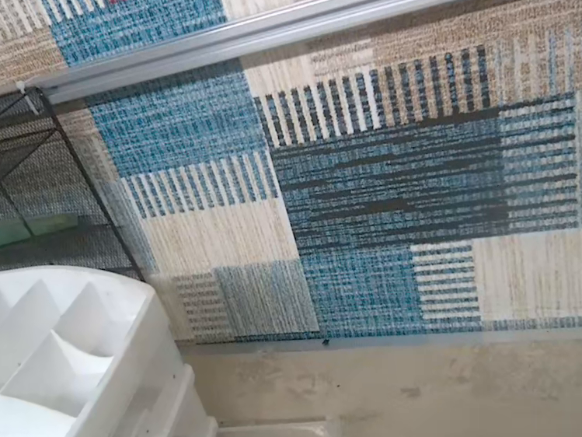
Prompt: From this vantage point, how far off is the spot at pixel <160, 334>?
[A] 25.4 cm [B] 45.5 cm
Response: B

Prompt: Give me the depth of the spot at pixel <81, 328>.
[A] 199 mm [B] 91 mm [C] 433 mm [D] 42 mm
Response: C

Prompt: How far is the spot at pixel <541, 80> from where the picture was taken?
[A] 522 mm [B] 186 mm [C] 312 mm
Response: A

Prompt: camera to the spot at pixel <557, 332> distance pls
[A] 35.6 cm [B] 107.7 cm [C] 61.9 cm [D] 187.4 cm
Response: C

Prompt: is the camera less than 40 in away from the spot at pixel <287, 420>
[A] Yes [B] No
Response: A

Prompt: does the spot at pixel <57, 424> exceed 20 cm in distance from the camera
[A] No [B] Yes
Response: B

